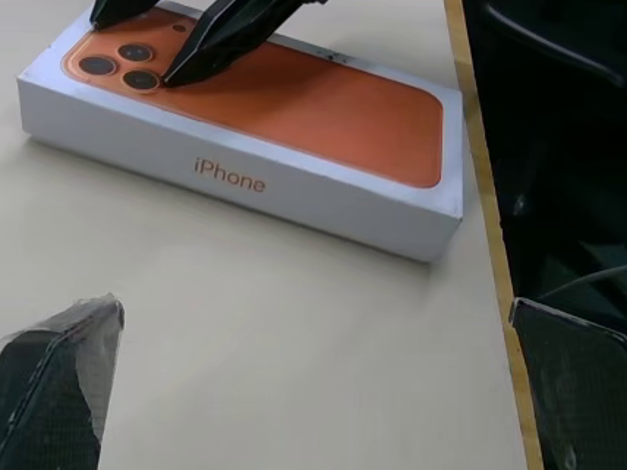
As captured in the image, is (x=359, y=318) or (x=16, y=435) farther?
(x=359, y=318)

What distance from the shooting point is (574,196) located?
977mm

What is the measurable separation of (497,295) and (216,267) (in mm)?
112

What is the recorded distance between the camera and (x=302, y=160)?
21.9 cm

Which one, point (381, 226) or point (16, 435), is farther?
point (381, 226)

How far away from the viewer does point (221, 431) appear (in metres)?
0.16

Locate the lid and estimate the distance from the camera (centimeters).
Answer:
[284, 100], 24.1 centimeters

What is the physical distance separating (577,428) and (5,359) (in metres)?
0.08

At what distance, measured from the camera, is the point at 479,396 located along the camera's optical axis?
200 millimetres

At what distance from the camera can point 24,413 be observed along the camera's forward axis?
0.06 meters

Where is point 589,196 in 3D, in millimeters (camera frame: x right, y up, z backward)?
(438, 59, -974)

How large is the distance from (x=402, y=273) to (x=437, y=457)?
7.3 cm

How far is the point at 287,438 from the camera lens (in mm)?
168

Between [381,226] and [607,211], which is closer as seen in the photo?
[381,226]

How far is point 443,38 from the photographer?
36.4 cm

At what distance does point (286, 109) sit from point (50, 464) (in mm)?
191

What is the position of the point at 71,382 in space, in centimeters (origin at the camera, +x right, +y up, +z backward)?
(-3.2, -2.0, -7.3)

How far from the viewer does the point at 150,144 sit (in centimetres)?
21.5
